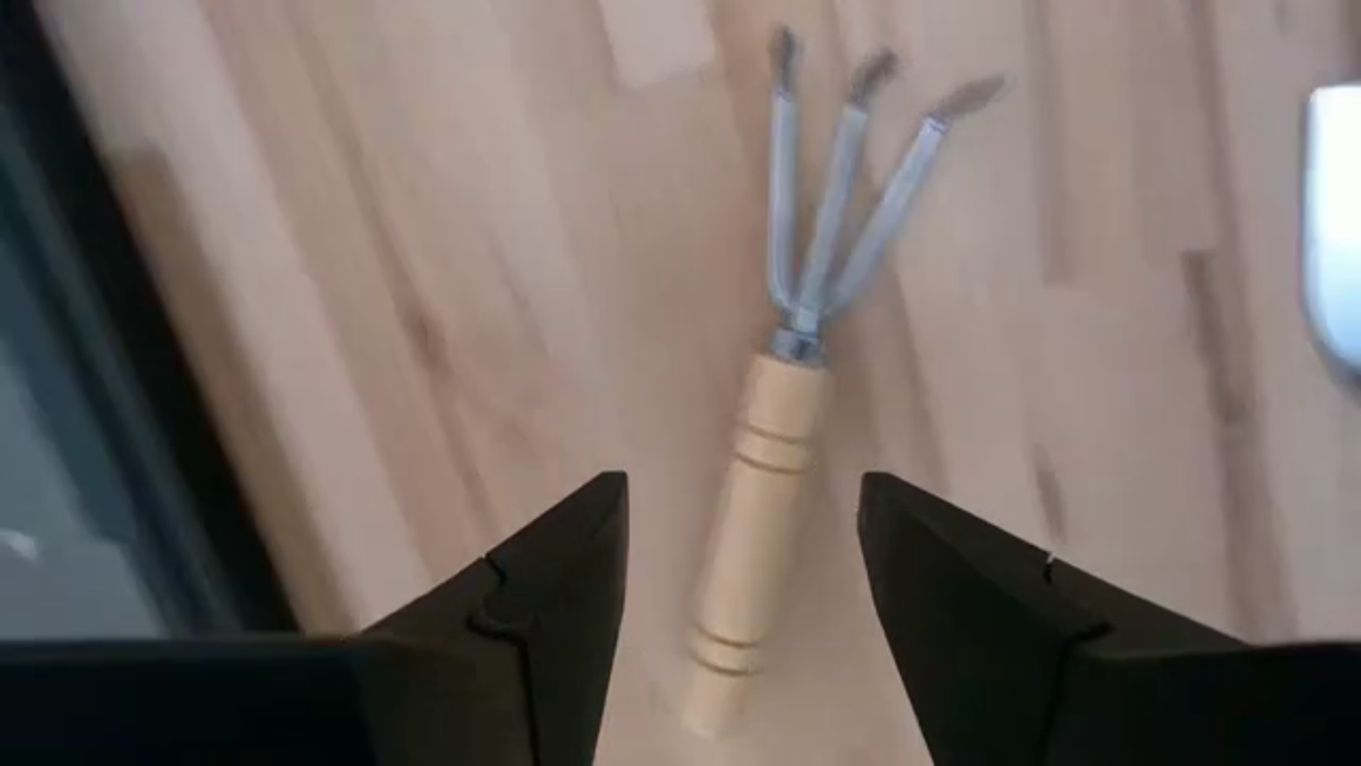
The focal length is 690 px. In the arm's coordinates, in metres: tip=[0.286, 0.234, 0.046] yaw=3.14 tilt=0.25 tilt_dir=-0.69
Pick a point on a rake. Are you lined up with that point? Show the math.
Rake: at (749, 530)
Going straight down, the gripper lands at: (772, 437)
Error right in the image ≈ -0.005 m
Error up in the image ≈ -0.023 m
Image right, in the arm's axes = (cos(yaw), sin(yaw)) = (cos(3.14), sin(3.14)) = (-1.000, 0.002)
Image up, in the arm's axes = (-sin(yaw), cos(yaw)) = (-0.002, -1.000)
Move = error right × image right + error up × image up = -0.005 × (-1.000, 0.002) + (-0.023) × (-0.002, -1.000) = (0.005, 0.023) m
Target = tip + move = (0.286, 0.234) + (0.005, 0.023) = (0.291, 0.257) m
Distance to move = √(0.005² + 0.023²) = 0.024 m
Lined up (within 0.02 m)? 0.024 ≥ 0.02, so no
